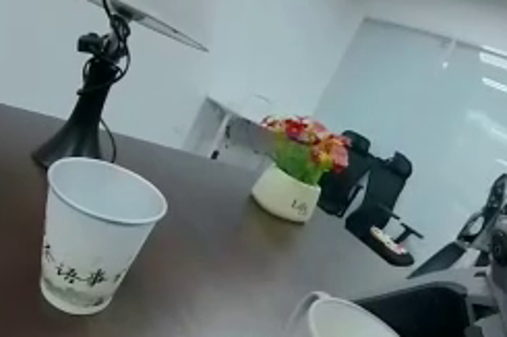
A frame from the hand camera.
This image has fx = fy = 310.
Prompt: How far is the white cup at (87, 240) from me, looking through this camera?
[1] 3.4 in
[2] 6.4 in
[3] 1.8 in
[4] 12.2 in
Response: 2

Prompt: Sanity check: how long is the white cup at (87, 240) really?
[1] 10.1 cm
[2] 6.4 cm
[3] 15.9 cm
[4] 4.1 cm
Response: 1

